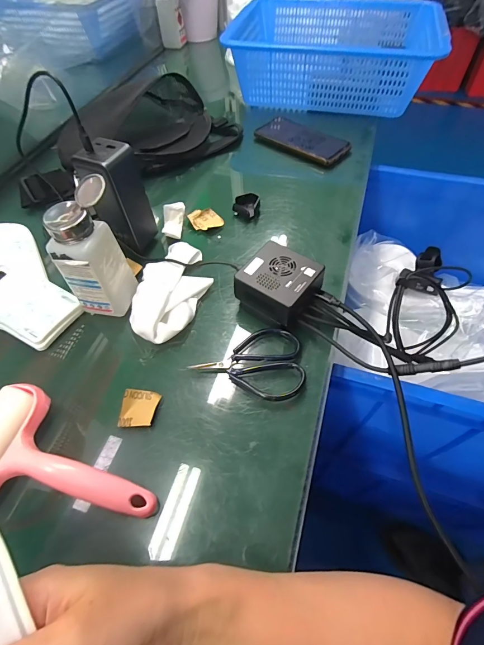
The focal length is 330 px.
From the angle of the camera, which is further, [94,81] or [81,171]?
[94,81]

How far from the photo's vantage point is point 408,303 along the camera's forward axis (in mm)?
641

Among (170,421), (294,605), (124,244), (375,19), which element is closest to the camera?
(294,605)

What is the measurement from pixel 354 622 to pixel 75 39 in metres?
1.211

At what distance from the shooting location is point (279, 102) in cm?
68.4

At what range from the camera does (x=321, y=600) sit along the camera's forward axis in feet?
0.708

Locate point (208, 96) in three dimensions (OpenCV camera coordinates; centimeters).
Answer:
(-10.8, -72.0, 106.8)

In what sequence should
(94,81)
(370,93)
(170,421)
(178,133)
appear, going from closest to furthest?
(170,421) < (370,93) < (178,133) < (94,81)

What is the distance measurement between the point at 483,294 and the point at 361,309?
205 mm

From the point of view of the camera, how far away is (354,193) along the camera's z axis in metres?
0.528

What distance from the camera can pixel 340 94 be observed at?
63.6cm

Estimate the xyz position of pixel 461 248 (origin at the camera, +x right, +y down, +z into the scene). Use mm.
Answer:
(516, -174, 786)

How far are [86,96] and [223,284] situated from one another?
85.5 centimetres

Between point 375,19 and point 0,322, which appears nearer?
point 0,322

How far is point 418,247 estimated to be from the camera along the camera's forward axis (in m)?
0.815

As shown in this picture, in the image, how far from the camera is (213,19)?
37.00 inches

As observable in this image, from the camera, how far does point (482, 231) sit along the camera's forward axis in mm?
737

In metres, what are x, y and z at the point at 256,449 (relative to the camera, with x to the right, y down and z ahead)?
(0.014, 0.117, 0.310)

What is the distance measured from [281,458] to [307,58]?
671mm

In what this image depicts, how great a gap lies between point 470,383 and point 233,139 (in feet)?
1.903

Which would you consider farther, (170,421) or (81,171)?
(81,171)

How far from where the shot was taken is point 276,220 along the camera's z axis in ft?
1.635

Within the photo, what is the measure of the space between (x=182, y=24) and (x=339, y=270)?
3.060 ft
